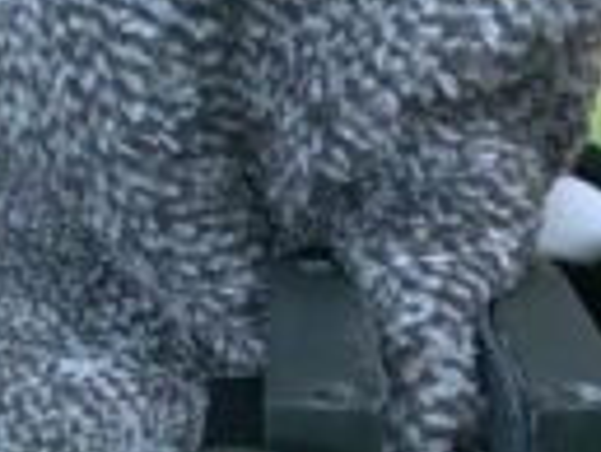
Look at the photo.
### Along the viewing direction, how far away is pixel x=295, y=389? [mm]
77 mm

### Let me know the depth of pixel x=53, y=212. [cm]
10.4 cm

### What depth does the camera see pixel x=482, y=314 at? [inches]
3.5 in

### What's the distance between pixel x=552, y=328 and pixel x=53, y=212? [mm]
51 mm

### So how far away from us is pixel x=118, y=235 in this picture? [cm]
9.6 cm

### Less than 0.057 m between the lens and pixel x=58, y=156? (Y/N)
N

